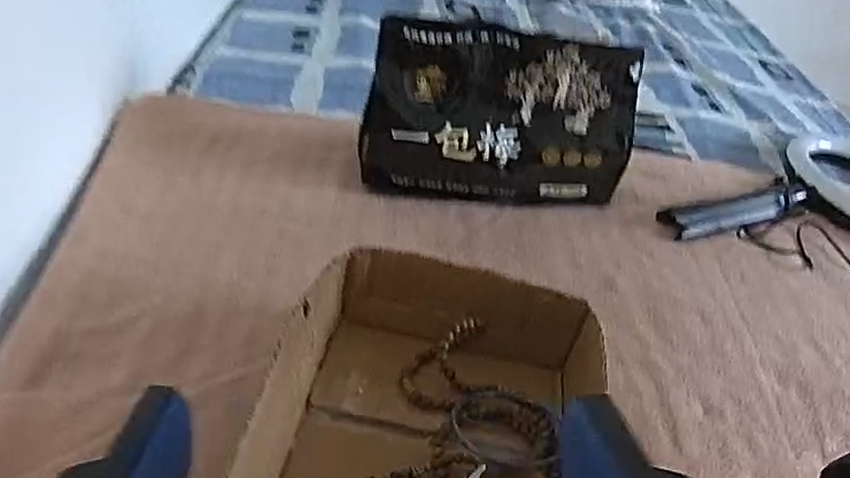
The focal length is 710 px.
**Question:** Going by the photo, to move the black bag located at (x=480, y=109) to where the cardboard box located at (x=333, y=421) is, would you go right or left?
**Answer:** left

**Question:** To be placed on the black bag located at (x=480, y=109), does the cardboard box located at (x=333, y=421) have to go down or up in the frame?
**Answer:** up

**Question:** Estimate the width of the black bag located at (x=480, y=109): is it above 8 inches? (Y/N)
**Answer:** N

